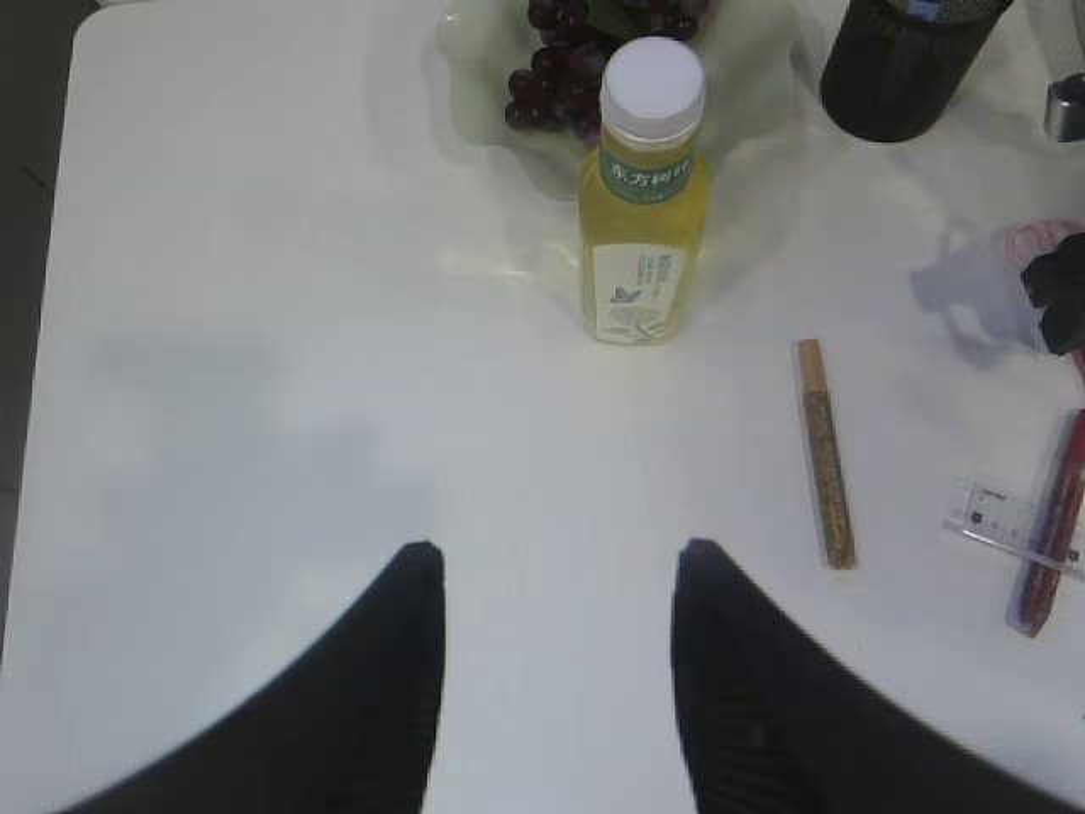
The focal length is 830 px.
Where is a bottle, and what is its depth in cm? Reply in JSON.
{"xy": [646, 185], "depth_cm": 35.3}
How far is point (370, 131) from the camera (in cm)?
56.1
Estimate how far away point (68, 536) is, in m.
0.48
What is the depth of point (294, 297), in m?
0.52
